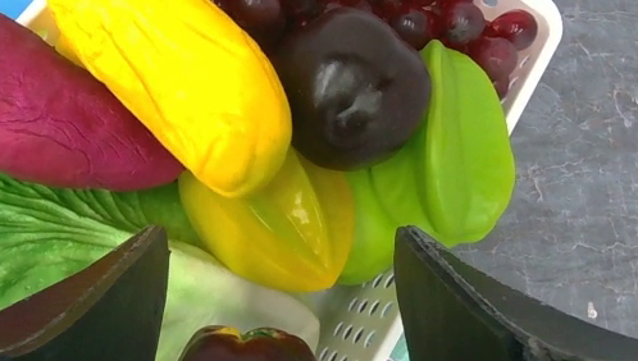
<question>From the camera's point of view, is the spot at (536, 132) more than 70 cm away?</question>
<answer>No.</answer>
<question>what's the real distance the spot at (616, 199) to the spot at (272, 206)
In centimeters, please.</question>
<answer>About 26.9 cm.</answer>
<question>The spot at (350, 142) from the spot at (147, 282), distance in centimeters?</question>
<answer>About 9.8 cm.</answer>
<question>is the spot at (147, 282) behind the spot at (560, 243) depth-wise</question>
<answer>No.</answer>
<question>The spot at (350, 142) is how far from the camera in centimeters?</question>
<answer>About 20.0 cm.</answer>
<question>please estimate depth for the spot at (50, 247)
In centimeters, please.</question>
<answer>About 19.4 cm.</answer>
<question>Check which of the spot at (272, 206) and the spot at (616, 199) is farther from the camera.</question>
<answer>The spot at (616, 199).</answer>
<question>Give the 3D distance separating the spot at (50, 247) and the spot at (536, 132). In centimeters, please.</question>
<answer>About 29.8 cm.</answer>
